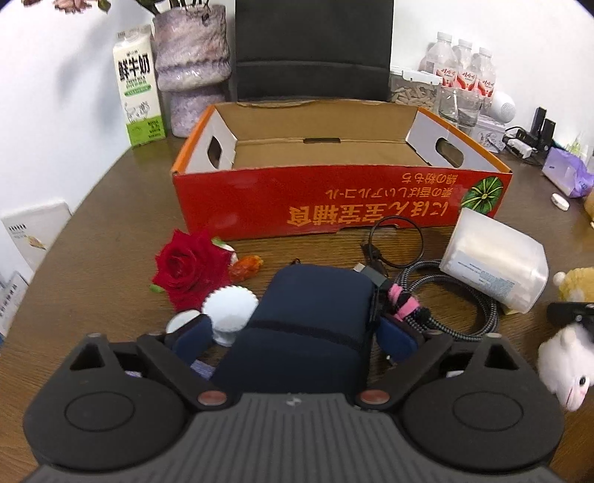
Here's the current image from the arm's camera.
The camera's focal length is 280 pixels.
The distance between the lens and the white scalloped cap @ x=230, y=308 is one hundred sixty-seven millimetres.
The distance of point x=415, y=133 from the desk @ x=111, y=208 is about four hundred fifty-three millimetres.
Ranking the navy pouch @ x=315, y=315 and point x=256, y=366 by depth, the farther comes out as the navy pouch @ x=315, y=315.
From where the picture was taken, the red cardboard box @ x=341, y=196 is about two hundred fifteen millimetres away.
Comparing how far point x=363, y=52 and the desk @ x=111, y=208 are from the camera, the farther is point x=363, y=52.
